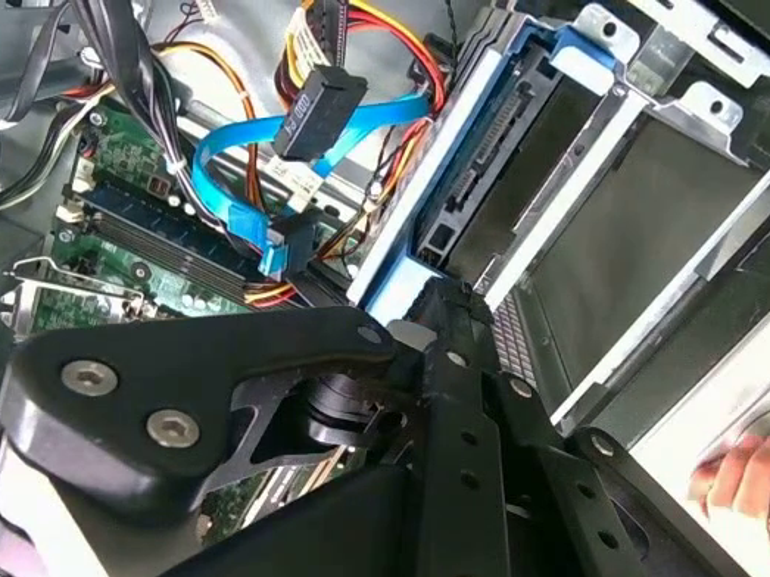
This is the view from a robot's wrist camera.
(1) How wide is the black connector at pixel (x=330, y=96), for grasping purposes? Tell me briefly.
Solution: 14mm or so.
(2) What's the physical length of the black connector at pixel (x=330, y=96)? Answer in a sentence.
Solution: It's 24mm long.
(3) From the camera, how far is the black connector at pixel (x=330, y=96)? Answer in a sentence.
Solution: That's 132mm.
